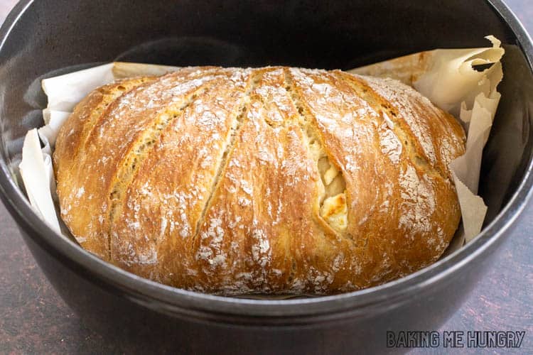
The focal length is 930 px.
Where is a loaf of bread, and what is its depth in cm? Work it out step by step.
Location: (261, 180)
Opposite edges: (56, 172), (454, 189)
Apparent size = sqrt((454 - 56)^2 + (189 - 172)^2) = 398 px
Real size ≈ 21.1 cm
Distance = focal length * real size / apparent size = 930 * 21.1 / 398 = 49.3 cm
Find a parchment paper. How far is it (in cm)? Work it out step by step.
Location: (413, 72)
Opposite edges: (26, 135), (495, 107)
Apparent size = sqrt((495 - 26)^2 + (135 - 107)^2) = 470 px
Real size ≈ 27.0 cm
Distance = focal length * real size / apparent size = 930 * 27.0 / 470 = 53.4 cm
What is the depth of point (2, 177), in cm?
44.1
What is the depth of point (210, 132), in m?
0.49
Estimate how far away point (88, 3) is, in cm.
54.9
